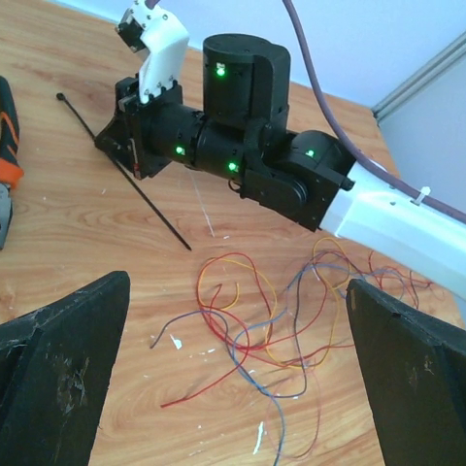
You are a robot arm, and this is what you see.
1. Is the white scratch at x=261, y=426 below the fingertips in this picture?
yes
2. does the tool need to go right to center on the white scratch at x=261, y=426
yes
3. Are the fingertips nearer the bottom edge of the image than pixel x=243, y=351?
no
